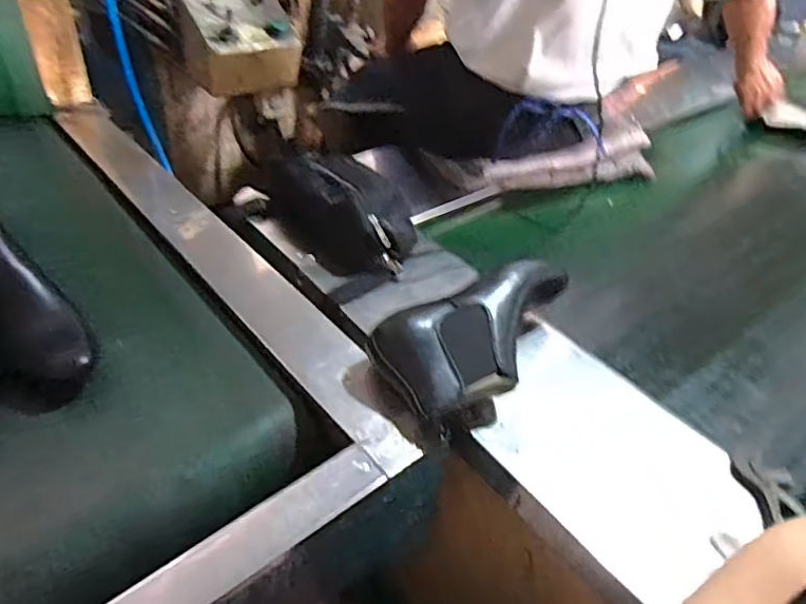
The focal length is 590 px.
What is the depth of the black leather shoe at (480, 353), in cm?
66.1
